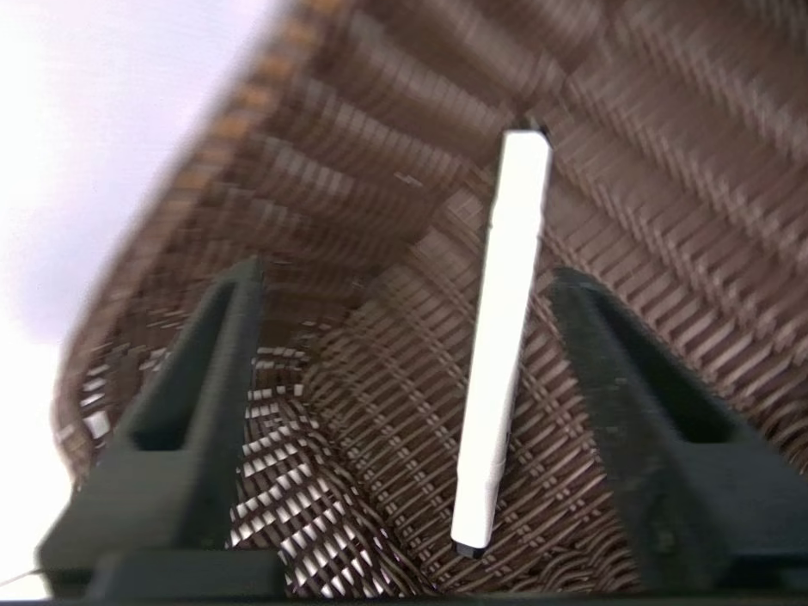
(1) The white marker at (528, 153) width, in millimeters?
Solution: 17 mm
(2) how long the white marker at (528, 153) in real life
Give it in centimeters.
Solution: Approximately 16.3 cm.
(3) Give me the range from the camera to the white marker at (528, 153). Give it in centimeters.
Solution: 20.1 cm or so.
